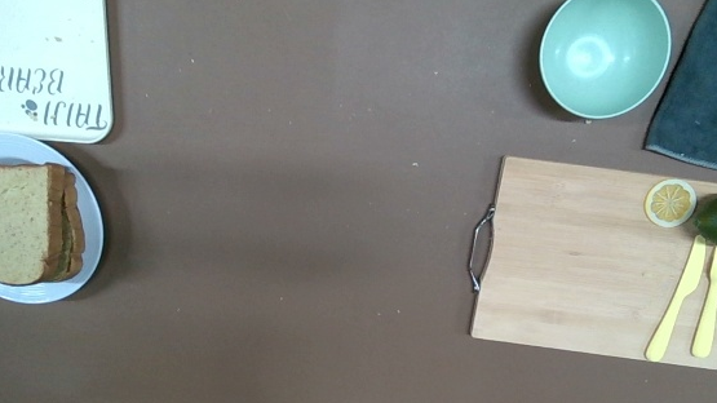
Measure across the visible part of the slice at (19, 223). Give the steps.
Actual size ~ 14.0 cm
Edges: (19, 165), (19, 284)
Size in the image = 284 - 165 = 119 px
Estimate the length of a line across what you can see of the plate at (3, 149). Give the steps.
Actual size ~ 21.8 cm
Edges: (29, 138), (29, 302)
Size in the image = 302 - 138 = 164 px
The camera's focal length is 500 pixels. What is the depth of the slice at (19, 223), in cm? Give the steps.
Depth = focal length * actual size / size in the image = 500 * 14.0 / 119 = 58.8 cm
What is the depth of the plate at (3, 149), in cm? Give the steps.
Depth = focal length * actual size / size in the image = 500 * 21.8 / 164 = 66.5 cm
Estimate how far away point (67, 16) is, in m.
0.59
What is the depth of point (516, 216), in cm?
61.2
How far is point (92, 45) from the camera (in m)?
0.59
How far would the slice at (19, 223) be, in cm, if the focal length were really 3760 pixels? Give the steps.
Depth = focal length * actual size / size in the image = 3760 * 14.0 / 119 = 442.4 cm
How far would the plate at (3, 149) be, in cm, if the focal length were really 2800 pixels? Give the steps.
Depth = focal length * actual size / size in the image = 2800 * 21.8 / 164 = 372.2 cm
